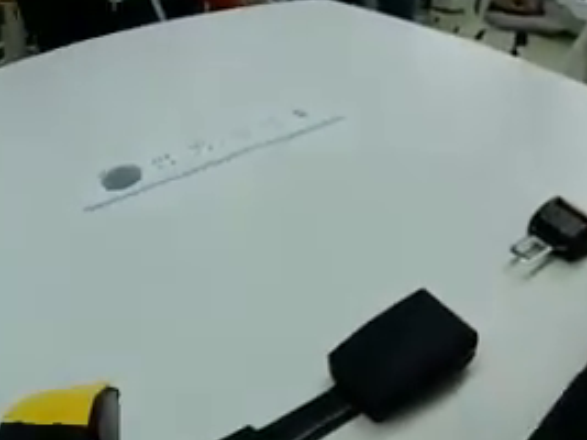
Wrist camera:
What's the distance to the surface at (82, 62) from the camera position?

75 centimeters, roughly.

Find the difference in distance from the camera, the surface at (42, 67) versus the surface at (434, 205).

The surface at (42, 67) sits 36 centimeters further back.

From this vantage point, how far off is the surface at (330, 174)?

Depth: 43 centimeters.

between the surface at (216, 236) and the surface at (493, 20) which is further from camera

The farther one is the surface at (493, 20).

